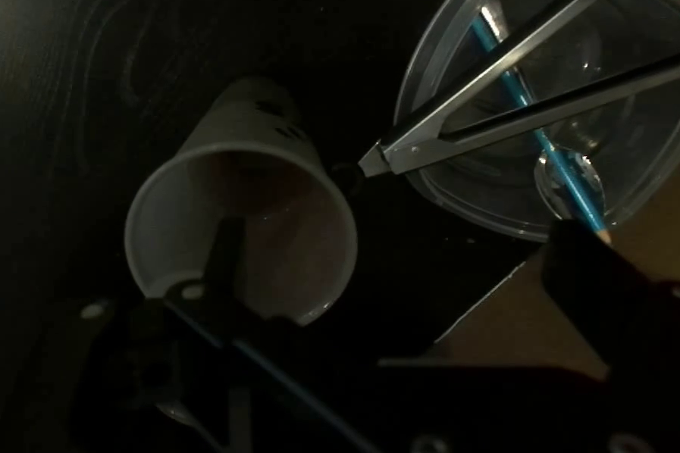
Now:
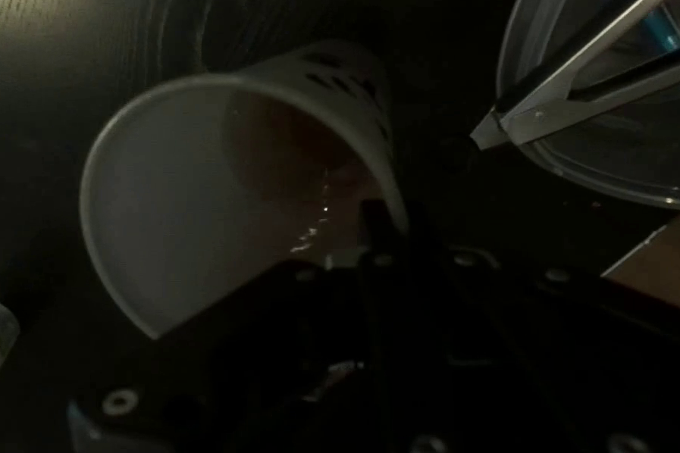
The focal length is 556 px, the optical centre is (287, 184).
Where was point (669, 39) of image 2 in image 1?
[521, 97]
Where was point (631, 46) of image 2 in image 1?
[495, 107]
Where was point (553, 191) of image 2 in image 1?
[431, 226]
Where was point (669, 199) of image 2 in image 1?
[522, 231]
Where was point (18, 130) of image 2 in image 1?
out of view
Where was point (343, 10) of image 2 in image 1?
[265, 52]
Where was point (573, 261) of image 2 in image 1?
[445, 290]
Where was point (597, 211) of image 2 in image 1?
[466, 246]
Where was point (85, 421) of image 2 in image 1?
on the gripper
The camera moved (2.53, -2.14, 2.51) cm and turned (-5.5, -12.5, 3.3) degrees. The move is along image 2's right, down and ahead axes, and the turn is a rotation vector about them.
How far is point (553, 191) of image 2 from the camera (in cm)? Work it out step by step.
Match in image 1: (431, 226)
Lens distortion: small
Corrected for the turn = (431, 226) rotated by (5.5, 12.5, -3.3) degrees = (571, 161)
Disparity in y = 161 - 191 = -30 px
Pixels from centre = 161 - 184 = -23 px
Depth = (focal length * move down - pixels from centre * move ahead) / disparity = (556 * (-2.14) - (-23) * 2.51) / (-30) = (-1189.84 - (-57.73)) / (-30) = -1132.11 / (-30) = 37.7 cm
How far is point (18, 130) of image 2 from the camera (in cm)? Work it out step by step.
Match in image 1: out of view, so can't triangulate
Estimated depth ≈ 41.0 cm
